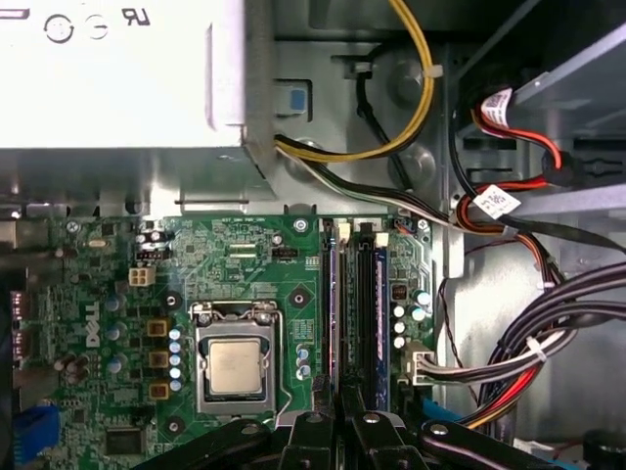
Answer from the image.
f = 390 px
In the real scene, the motherboard at <245, 255> and the processor socket at <236, 367> are separated by seven centimetres, point to point.
In this photo, of the motherboard at <245, 255> and the spot at <519, 23>, the one closer to the camera is the spot at <519, 23>.
A straight line from the spot at <93, 418> to the spot at <424, 336> would be twenty centimetres long.
Of the spot at <93, 418> and the spot at <599, 305>, the more remote from the camera is the spot at <93, 418>.
The spot at <111, 444> and the spot at <156, 142> are twenty-one centimetres apart.
Seen from the camera, of the processor socket at <236, 367> and the spot at <156, 142> the further one is the processor socket at <236, 367>.
